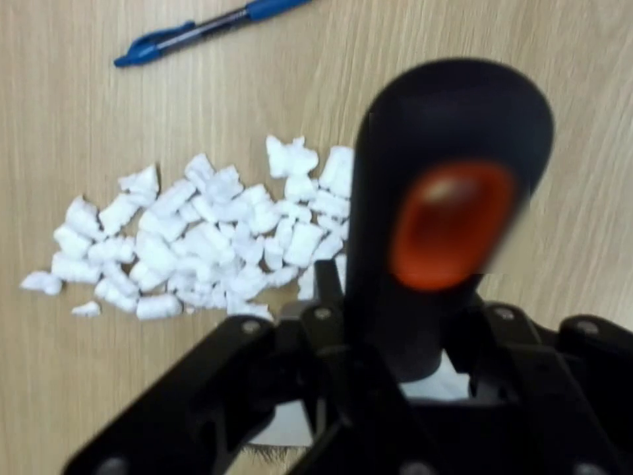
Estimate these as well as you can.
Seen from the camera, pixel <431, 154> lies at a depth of 0.082 m.
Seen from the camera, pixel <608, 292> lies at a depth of 0.358 m.
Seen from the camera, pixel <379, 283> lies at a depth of 0.111 m.
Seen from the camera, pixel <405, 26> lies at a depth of 0.301 m.
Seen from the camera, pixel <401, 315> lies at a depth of 0.118 m.
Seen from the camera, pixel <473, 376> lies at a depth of 0.132 m.
